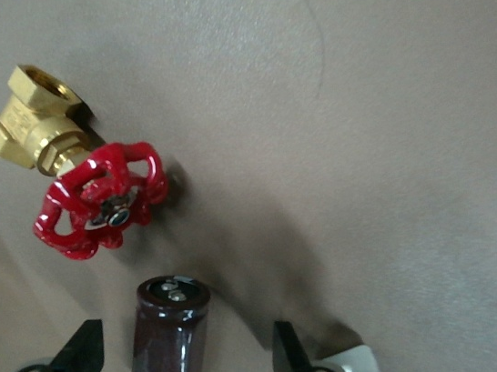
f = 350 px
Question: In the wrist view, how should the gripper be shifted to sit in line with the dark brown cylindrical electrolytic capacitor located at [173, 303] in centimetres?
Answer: Relative to where the gripper currently aims, the dark brown cylindrical electrolytic capacitor located at [173, 303] lies 0.3 centimetres left and 3.0 centimetres up.

